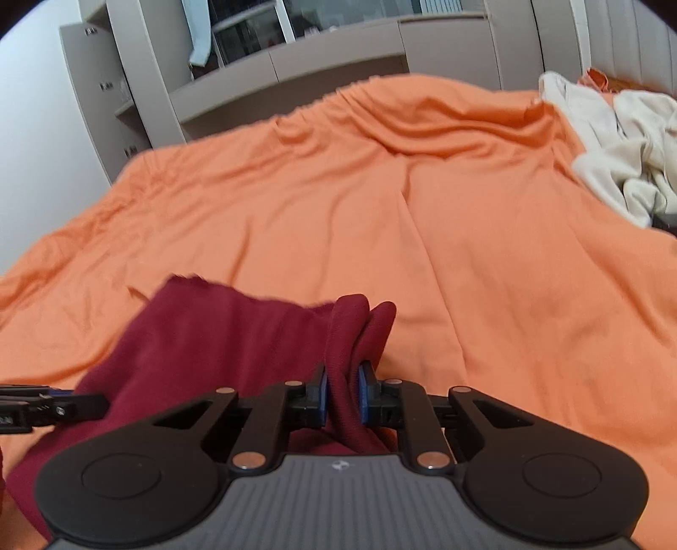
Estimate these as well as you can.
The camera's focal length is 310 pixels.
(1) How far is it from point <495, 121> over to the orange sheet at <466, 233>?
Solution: 0.406 m
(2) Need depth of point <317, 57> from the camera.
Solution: 1.258 m
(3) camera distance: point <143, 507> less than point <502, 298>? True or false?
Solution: true
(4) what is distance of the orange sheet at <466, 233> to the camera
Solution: 0.278 m
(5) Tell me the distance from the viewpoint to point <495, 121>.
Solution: 0.498 m
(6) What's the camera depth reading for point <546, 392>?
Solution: 0.171 m
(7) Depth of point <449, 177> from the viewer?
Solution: 0.401 m
